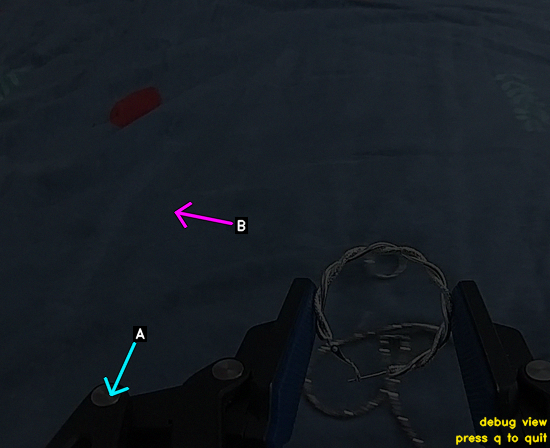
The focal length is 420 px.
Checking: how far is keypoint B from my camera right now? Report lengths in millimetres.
254
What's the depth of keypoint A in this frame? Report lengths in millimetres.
79
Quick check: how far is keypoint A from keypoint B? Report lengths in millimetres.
182
